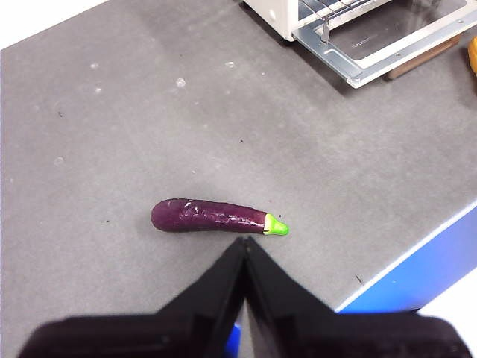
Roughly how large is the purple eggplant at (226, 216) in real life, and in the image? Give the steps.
True span ~ 15.3 cm
Opposite edges: (150, 214), (276, 218)
Span in the image = sqrt((276 - 150)**2 + (218 - 214)**2) = 126 px
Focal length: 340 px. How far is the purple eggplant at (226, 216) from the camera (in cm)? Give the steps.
Distance = focal length * true span / span in the image = 340 * 15.3 / 126 = 41.3 cm
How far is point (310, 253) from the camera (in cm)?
39.9
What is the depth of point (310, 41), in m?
0.534
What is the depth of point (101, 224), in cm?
46.0
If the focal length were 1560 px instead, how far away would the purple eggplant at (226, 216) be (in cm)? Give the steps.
Distance = focal length * true span / span in the image = 1560 * 15.3 / 126 = 189.4 cm
